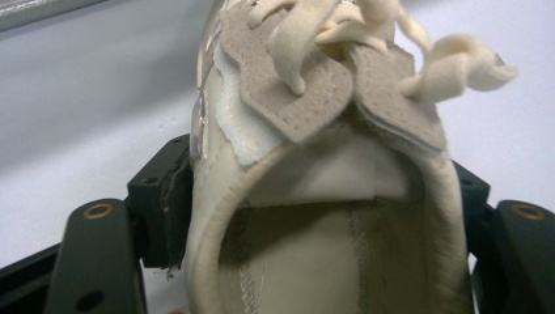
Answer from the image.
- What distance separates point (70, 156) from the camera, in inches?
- 4.4in
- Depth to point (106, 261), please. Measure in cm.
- 4.7cm
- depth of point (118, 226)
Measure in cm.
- 5.4cm
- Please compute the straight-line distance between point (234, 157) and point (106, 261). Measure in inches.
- 1.1in
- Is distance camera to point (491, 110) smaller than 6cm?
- no
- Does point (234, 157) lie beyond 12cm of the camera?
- no
